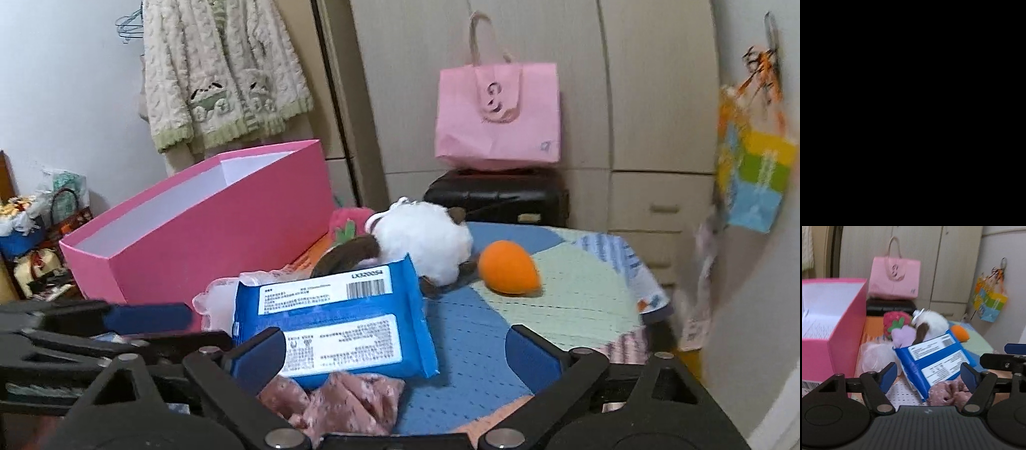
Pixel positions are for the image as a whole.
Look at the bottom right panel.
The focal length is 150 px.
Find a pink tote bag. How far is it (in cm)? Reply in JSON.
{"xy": [895, 279], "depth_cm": 88.5}
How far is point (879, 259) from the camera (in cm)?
85.2
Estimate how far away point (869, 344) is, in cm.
22.8
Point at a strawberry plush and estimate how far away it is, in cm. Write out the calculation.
Location: (895, 323)
Endpoints: (883, 329), (905, 312)
Size in pixels = √((905 − 883)² + (329 − 312)²) = 28 px
Actual size ≈ 6.2 cm
Depth = focal length × actual size ÷ size in pixels = 150 × 6.2 ÷ 28 = 33.2 cm
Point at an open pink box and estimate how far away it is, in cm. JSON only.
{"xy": [812, 343], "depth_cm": 10.2}
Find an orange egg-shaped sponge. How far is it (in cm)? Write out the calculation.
Location: (960, 332)
Endpoints: (954, 324), (966, 341)
Size in pixels = √((966 − 954)² + (341 − 324)²) = 21 px
Actual size ≈ 5.2 cm
Depth = focal length × actual size ÷ size in pixels = 150 × 5.2 ÷ 21 = 37.1 cm
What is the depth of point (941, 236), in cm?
92.9
